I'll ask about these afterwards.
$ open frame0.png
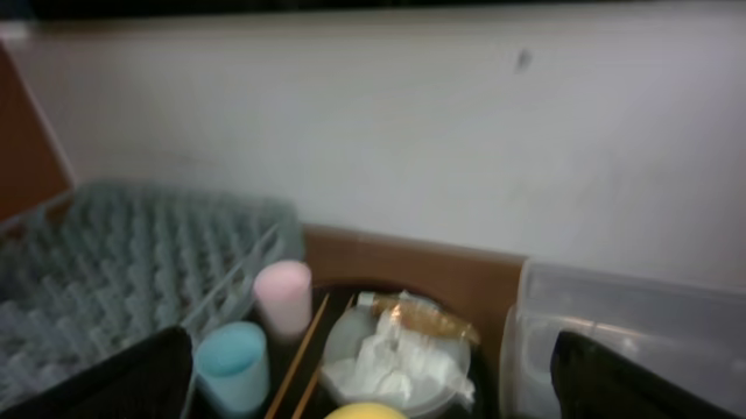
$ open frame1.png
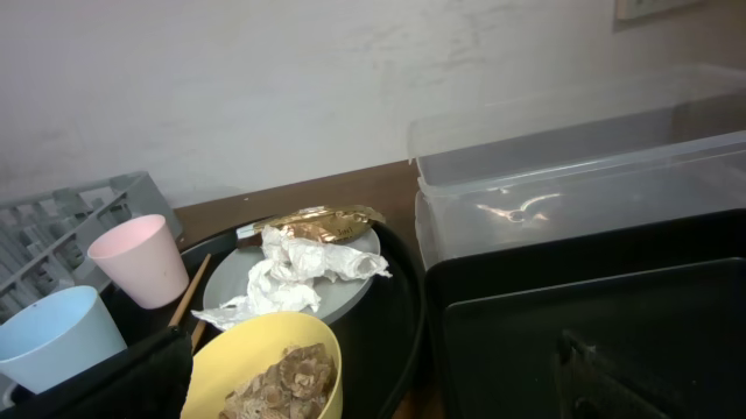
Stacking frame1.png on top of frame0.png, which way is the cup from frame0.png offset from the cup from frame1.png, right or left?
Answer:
Right.
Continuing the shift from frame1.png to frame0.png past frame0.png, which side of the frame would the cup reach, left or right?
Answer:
Right.
